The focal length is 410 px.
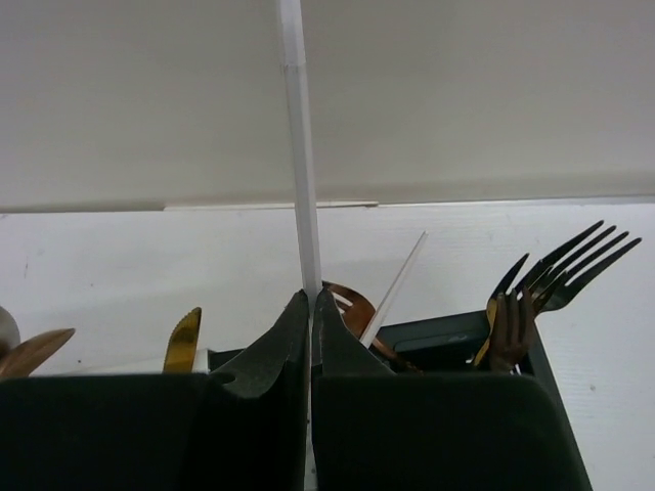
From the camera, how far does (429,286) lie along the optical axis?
1.224 feet

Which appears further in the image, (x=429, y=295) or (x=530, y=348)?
(x=429, y=295)

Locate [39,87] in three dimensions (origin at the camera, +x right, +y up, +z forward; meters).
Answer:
(-0.198, 0.110, 0.272)

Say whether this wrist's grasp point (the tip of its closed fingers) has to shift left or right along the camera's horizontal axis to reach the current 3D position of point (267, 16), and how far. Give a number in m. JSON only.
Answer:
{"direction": "left", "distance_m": 0.029}

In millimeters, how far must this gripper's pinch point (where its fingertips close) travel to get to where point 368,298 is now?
230

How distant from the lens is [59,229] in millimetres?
431

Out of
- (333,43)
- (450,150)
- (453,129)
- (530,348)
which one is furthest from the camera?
(450,150)

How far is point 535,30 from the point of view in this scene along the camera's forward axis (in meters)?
0.232

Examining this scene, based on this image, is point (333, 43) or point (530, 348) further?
point (333, 43)

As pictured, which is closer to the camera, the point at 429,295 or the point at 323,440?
the point at 323,440

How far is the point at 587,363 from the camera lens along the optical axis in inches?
13.22

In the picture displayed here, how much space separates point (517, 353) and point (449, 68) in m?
0.179

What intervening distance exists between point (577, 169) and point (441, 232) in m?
0.135

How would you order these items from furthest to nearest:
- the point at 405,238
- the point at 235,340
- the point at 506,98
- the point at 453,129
the point at 405,238, the point at 235,340, the point at 453,129, the point at 506,98

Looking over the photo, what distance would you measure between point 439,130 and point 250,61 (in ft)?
0.499

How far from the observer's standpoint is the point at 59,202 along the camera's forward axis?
16.71 inches

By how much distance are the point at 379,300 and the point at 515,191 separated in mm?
182

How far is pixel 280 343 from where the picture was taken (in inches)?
3.73

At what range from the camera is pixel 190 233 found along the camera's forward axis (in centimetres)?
41.6

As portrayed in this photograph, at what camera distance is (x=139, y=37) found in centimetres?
23.6

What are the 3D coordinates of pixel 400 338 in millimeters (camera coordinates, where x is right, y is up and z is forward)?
(40, -51, 230)

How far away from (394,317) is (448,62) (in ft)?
0.695

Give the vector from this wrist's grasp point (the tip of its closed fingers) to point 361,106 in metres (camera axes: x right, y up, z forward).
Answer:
(0.028, 0.121, 0.142)

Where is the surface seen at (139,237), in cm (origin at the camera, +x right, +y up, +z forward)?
(-19.7, 1.1, 41.9)

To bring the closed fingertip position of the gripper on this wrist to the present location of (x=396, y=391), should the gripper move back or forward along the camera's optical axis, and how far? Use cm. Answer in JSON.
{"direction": "back", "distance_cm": 11.7}

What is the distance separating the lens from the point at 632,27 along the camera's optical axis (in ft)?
0.753

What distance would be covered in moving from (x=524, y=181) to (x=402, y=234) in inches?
5.05
